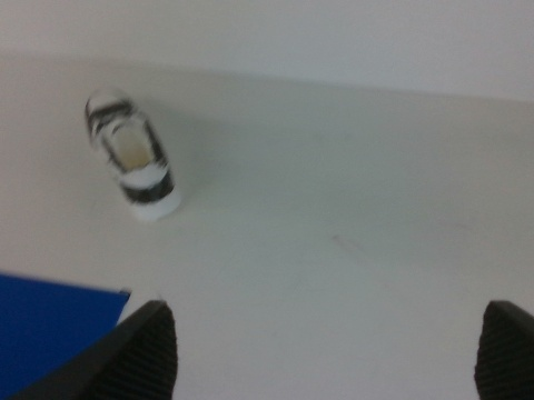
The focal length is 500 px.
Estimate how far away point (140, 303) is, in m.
0.405
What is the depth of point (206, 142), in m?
0.519
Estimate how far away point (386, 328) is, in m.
0.397
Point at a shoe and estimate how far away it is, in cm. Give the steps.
Position in the image: (126, 143)
Endpoints: (108, 164), (158, 139)
Size in the image = sqrt((158 - 108)^2 + (164 - 139)^2) = 56 px
Real size: about 4.5 cm
Depth = focal length * real size / size in the image = 500 * 4.5 / 56 = 40.2 cm
